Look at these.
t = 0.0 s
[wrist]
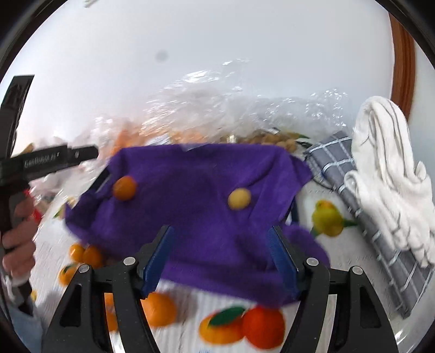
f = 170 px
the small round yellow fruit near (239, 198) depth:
0.203 m.
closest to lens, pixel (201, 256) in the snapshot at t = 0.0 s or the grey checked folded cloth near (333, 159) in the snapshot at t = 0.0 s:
Pixel (201, 256) in the snapshot at t = 0.0 s.
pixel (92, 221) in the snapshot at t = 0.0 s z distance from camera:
0.218 m.
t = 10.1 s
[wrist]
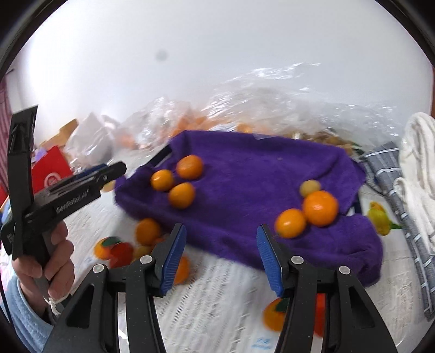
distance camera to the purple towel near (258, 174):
0.257 m.
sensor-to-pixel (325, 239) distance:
0.154 m.
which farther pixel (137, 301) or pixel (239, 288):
Pixel (239, 288).
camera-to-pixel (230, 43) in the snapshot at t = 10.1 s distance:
0.279 m.
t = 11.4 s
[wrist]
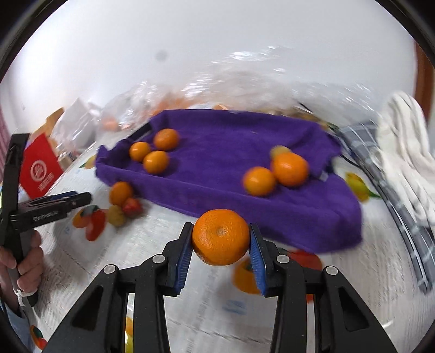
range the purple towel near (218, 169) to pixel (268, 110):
0.164 m.
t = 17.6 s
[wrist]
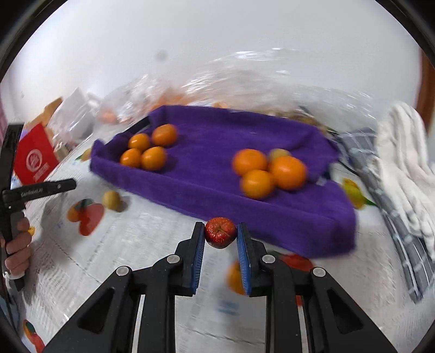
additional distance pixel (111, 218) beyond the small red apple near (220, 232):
0.061 m.
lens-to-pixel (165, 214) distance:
0.176 m.
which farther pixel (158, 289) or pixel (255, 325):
Pixel (255, 325).
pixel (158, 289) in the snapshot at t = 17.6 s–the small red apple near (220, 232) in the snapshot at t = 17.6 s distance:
0.060 m.
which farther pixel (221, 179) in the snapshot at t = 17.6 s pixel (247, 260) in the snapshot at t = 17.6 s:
Pixel (221, 179) in the snapshot at t = 17.6 s.
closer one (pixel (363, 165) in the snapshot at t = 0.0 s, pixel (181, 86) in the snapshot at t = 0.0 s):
Pixel (363, 165) in the snapshot at t = 0.0 s.
